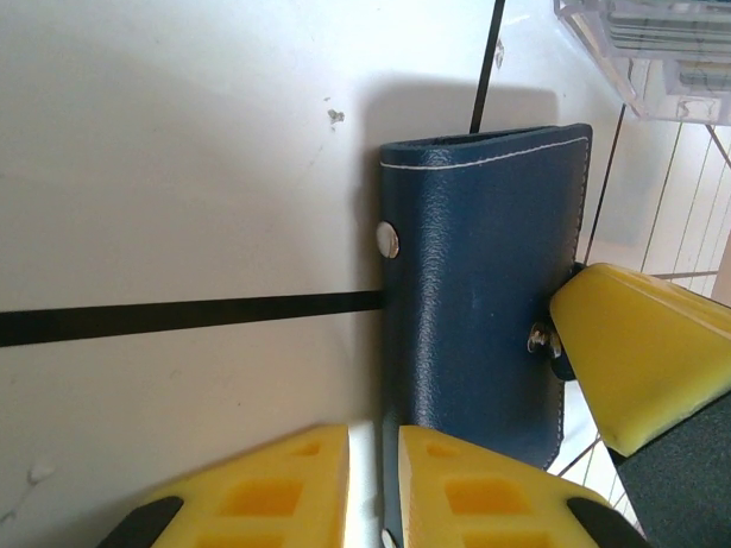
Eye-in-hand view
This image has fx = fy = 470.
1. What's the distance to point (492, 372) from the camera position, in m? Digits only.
0.106
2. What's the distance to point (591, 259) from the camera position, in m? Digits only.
0.189
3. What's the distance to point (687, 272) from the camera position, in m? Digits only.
0.382
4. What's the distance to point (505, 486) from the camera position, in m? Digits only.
0.069
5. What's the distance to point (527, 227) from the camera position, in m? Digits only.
0.103
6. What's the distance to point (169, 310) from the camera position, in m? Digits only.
0.063
